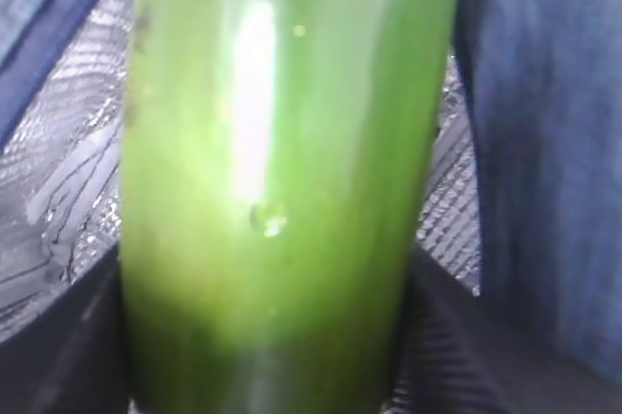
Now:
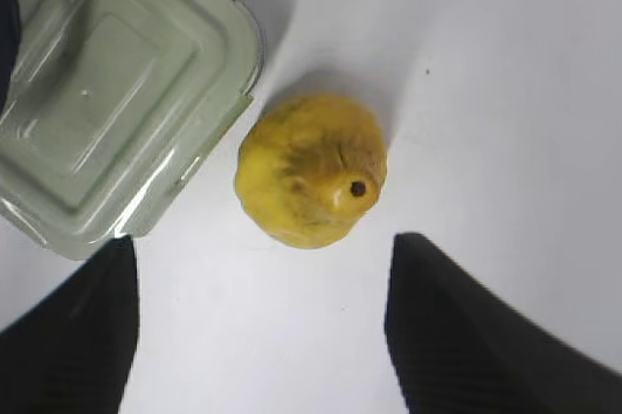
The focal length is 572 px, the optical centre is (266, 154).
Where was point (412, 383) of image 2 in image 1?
on the gripper
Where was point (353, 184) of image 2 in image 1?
out of view
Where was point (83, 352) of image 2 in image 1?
on the gripper
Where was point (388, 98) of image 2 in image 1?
out of view
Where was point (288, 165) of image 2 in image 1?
out of view
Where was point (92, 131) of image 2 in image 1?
out of view
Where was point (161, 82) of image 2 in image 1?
out of view
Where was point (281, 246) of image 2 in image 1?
out of view
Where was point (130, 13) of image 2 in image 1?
out of view
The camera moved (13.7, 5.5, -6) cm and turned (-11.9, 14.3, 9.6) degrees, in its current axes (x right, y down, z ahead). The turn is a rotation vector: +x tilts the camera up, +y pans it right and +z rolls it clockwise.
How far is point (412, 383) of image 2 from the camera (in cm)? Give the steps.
In image 1: it moves with the camera, so can't triangulate
Depth ≈ 10.5 cm
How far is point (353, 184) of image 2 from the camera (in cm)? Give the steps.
In image 1: out of view, so can't triangulate
Depth ≈ 23.4 cm
